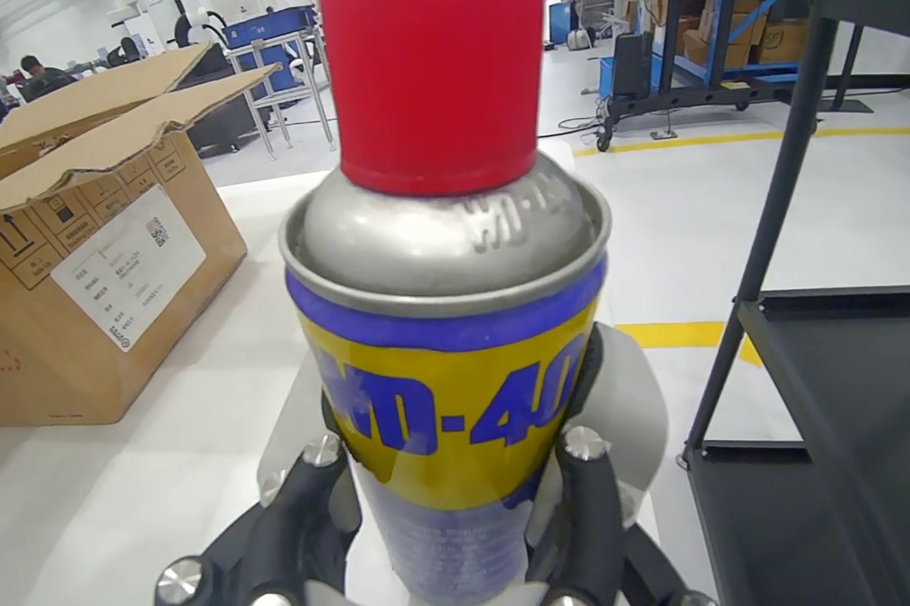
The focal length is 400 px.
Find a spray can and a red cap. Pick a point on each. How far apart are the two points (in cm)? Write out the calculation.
Spray can: pixel (443, 299), depth: about 6.0 cm
Red cap: pixel (434, 59), depth: about 5.1 cm
Difference across the image: about 3.1 cm
Depth difference = 6.0 - 5.1 = 0.9 cm
Straight-line distance = sqrt(difference across the image^2 + depth difference^2) = sqrt(3.1^2 + 0.9^2) = 3.2 cm
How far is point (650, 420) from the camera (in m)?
0.086
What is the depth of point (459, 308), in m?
0.060
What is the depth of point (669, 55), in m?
2.023
